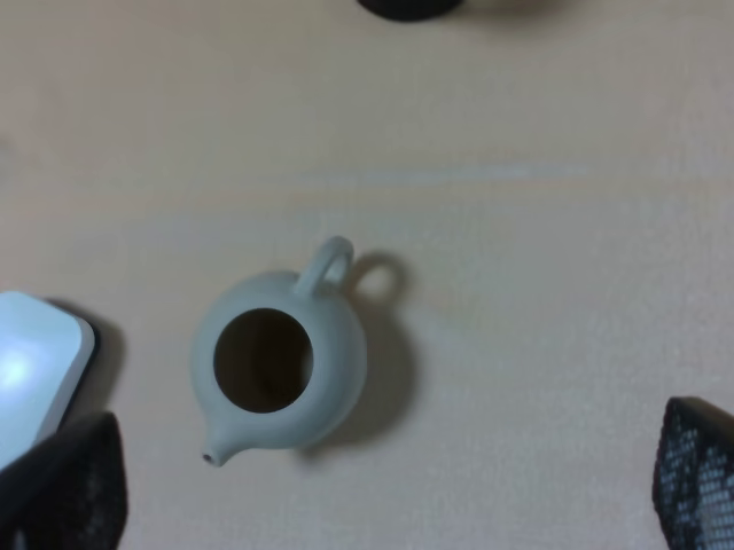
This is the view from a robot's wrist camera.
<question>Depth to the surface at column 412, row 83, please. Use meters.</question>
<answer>It's 0.383 meters away.</answer>
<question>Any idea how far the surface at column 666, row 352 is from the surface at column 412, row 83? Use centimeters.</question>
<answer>~19.4 centimeters</answer>
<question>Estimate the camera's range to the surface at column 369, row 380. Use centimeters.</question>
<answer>About 37.1 centimeters from the camera.</answer>
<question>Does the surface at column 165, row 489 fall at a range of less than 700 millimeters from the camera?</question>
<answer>Yes.</answer>
